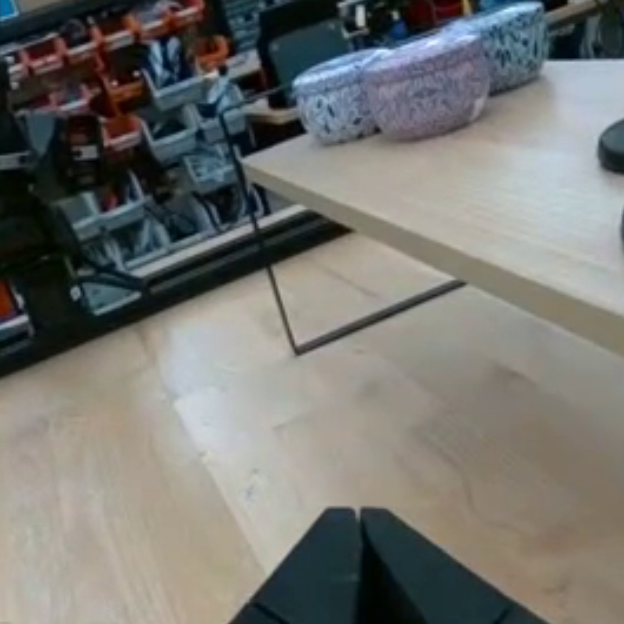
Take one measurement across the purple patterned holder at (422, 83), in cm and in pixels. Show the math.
True span ≈ 6.3 cm
Edges: (367, 104), (487, 70)
Span in the image = √((487 − 367)² + (104 − 70)²) = 125 px
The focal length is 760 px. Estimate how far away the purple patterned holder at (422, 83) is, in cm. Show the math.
Depth = focal length × true span ÷ span in the image = 760 × 6.3 ÷ 125 = 38.3 cm
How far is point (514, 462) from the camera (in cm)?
38.0
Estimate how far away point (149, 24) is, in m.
2.269
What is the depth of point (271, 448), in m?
0.466
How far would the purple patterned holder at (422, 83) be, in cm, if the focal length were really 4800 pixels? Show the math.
Depth = focal length × true span ÷ span in the image = 4800 × 6.3 ÷ 125 = 241.9 cm
